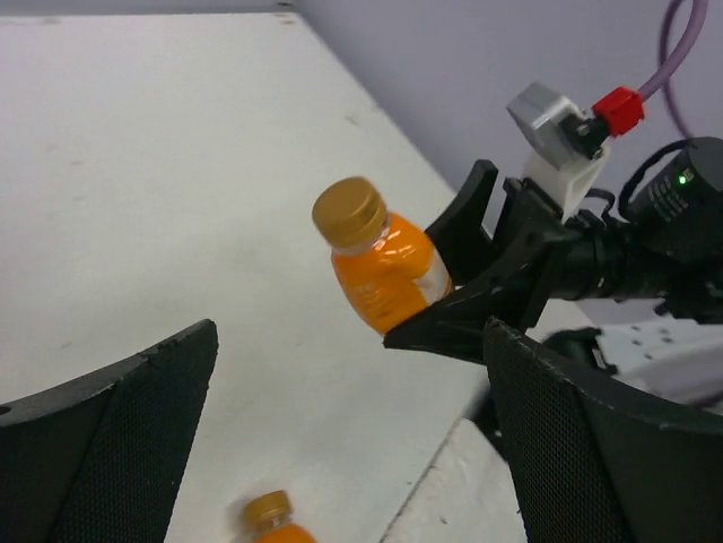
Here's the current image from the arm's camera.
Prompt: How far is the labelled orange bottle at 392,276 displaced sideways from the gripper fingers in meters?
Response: right by 0.023 m

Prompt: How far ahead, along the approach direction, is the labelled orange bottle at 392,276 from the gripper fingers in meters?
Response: 0.090 m

